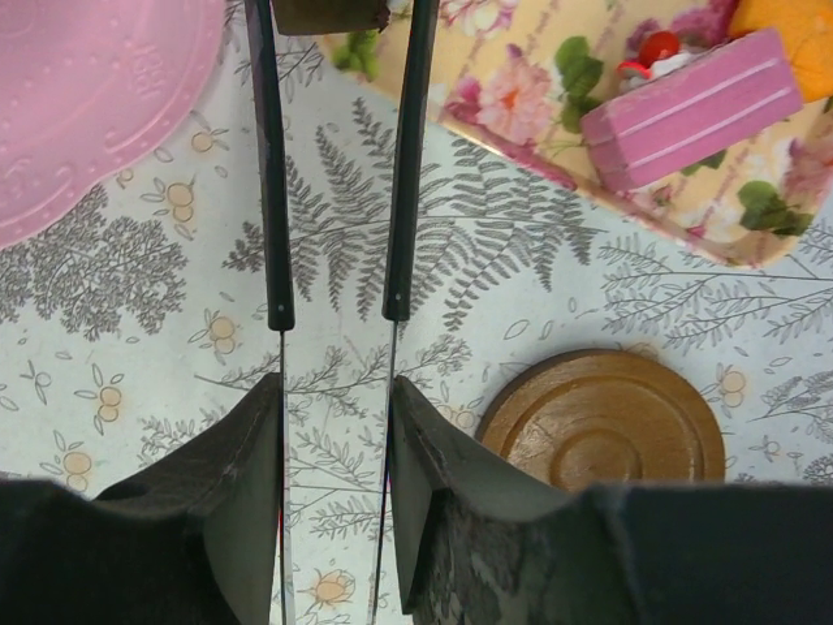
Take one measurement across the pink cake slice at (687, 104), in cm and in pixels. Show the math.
Actual size ≈ 3.3 cm
Edges: (672, 71), (712, 154)
Size in the image = √((712 − 672)² + (154 − 71)²) = 92 px
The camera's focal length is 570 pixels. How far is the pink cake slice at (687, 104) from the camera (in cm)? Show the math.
Distance = focal length × actual size ÷ size in the image = 570 × 3.3 ÷ 92 = 20.4 cm
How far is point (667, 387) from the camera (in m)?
0.238
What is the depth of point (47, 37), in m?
0.228
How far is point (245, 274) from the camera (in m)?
0.245
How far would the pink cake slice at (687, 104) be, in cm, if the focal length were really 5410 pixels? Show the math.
Distance = focal length × actual size ÷ size in the image = 5410 × 3.3 ÷ 92 = 194.1 cm
